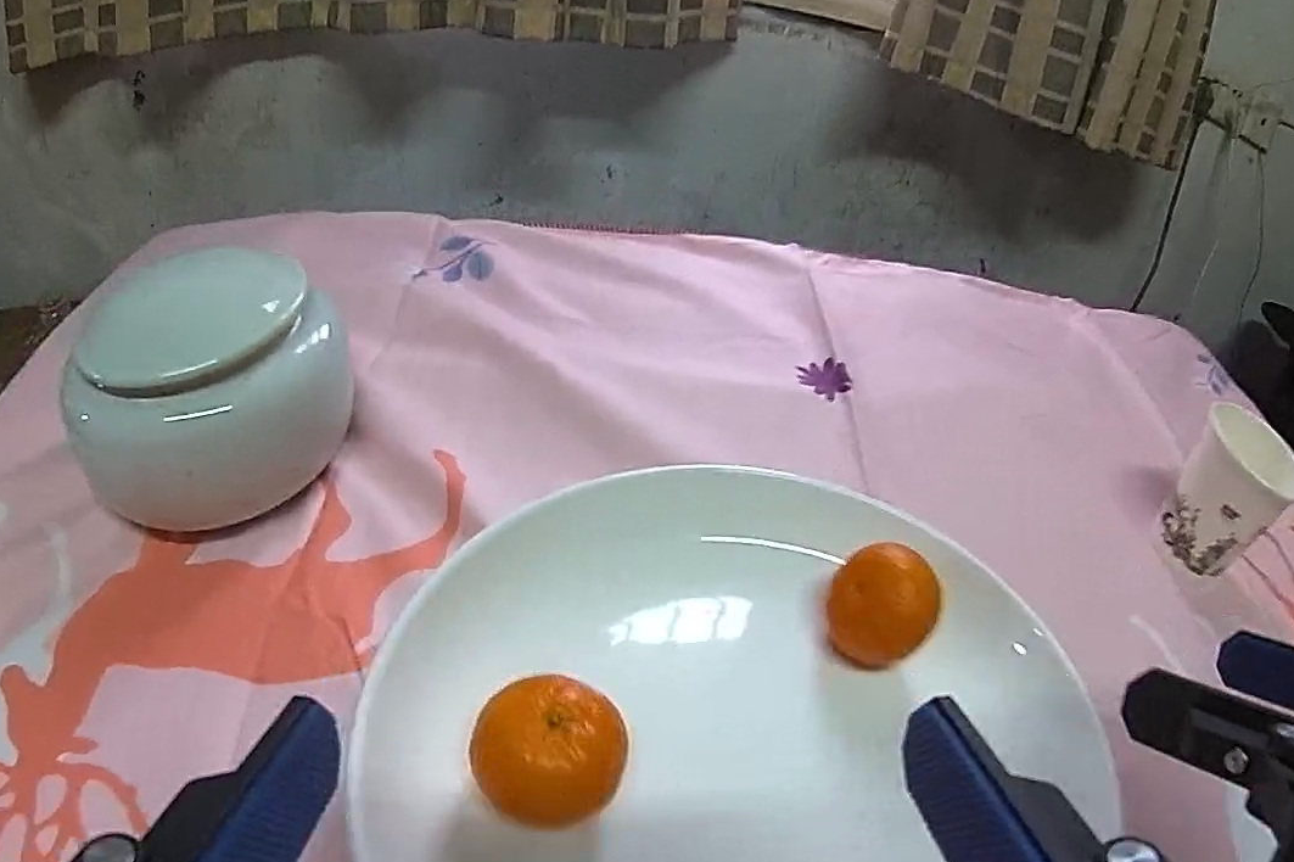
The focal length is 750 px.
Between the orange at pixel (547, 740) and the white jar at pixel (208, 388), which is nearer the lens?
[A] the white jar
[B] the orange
[B]

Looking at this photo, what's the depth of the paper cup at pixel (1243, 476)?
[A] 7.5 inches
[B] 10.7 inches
[B]

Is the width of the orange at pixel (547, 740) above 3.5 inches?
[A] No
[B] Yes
[A]

